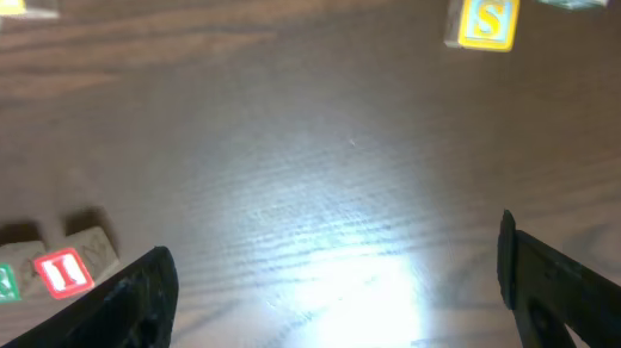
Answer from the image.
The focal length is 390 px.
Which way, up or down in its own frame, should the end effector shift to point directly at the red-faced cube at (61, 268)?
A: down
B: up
A

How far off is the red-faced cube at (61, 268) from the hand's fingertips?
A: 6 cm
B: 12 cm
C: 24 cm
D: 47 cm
C

